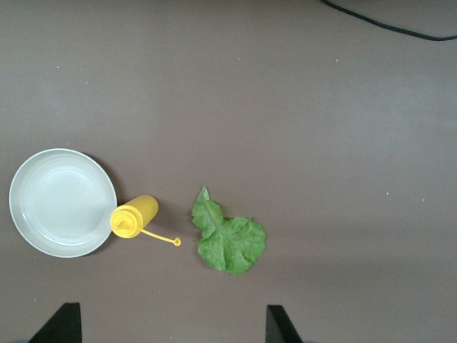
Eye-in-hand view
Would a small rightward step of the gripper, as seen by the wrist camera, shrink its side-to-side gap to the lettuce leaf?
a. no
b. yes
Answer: b.
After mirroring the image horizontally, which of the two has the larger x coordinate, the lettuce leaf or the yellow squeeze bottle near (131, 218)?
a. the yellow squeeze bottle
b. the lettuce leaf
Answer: a.
